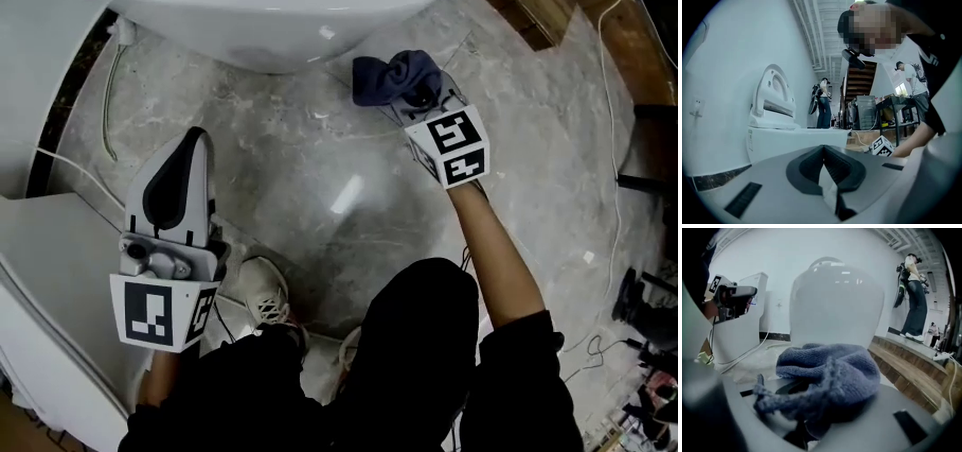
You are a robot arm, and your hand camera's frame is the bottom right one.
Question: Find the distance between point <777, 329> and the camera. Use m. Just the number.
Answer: 0.705

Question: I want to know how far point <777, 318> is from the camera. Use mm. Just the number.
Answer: 665

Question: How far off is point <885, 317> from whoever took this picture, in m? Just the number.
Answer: 0.803

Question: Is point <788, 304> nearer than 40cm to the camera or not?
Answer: No.

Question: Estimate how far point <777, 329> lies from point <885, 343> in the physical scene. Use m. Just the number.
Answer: 1.363

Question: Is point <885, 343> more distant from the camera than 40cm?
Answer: Yes.

